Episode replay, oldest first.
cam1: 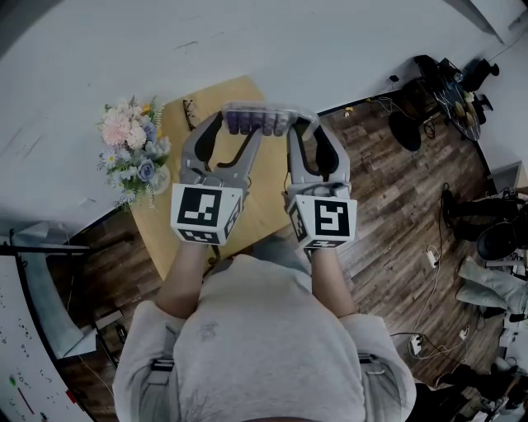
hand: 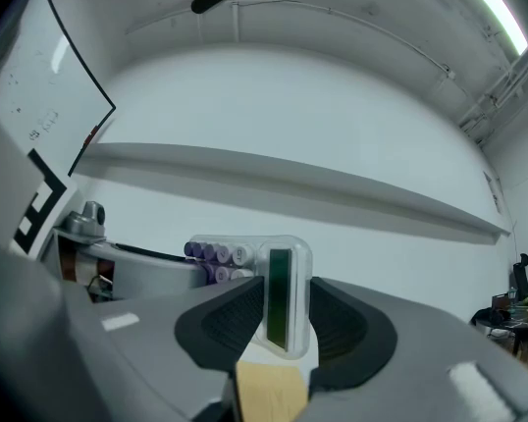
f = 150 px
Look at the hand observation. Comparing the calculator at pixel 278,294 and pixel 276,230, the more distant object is pixel 276,230.
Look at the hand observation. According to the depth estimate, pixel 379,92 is 721 mm from the camera.
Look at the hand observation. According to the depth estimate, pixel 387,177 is 461 mm from the camera.
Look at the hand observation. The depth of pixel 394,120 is 605 mm.
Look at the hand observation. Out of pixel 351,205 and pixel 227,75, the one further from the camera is pixel 227,75.
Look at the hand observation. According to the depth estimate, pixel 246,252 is 125 mm from the camera.
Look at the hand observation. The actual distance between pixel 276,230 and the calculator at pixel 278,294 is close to 467 mm.
